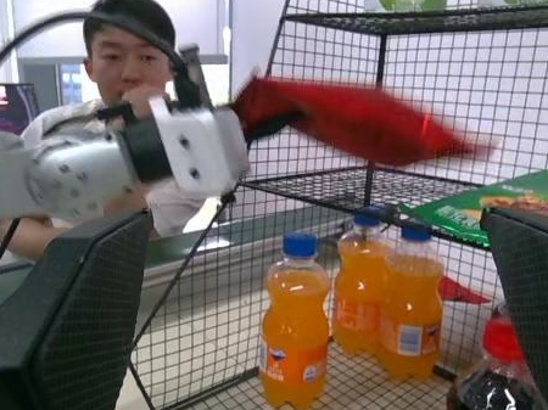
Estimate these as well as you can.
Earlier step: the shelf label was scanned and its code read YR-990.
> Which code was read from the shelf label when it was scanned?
The code read from the shelf label was YR-990.
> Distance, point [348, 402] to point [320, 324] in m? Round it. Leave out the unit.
0.09
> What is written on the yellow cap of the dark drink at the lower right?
The cap on that dark drink is red, not yellow, and no writing can be made out on it.
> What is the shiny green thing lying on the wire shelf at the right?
It is a green package with a picture printed on it.
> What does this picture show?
A white robot arm holds a blurred red item near a black wire mesh rack stocked with drinks and a green package, while a person watches from behind.
